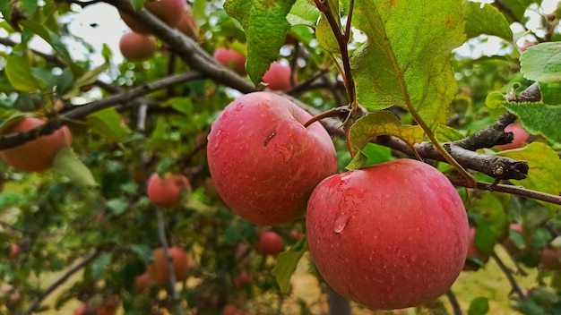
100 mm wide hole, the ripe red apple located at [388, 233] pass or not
Yep

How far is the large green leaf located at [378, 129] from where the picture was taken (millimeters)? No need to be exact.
338 mm

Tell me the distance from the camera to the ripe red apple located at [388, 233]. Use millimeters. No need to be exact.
324 mm

